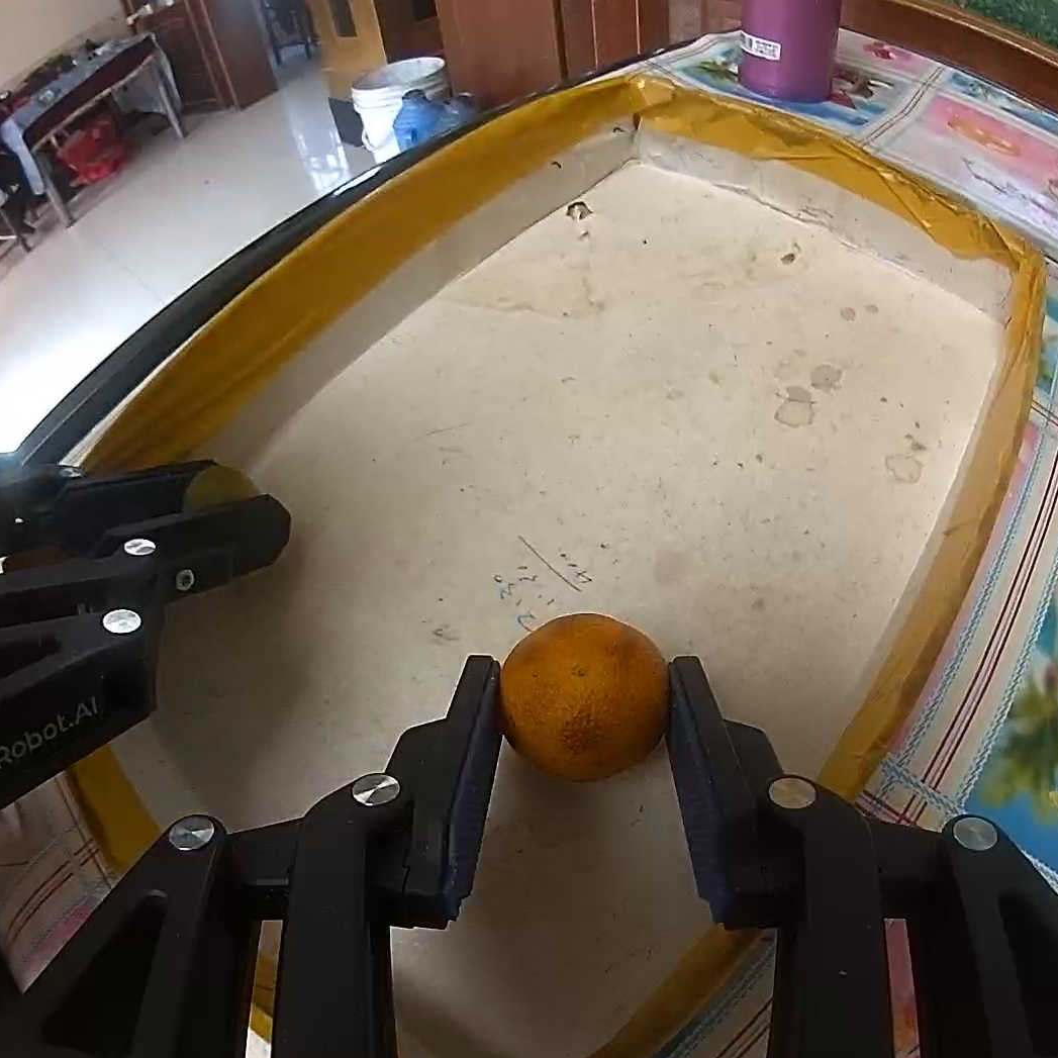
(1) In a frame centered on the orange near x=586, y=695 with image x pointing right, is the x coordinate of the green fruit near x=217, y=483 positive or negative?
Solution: negative
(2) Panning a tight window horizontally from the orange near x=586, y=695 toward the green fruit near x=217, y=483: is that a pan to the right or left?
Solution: left
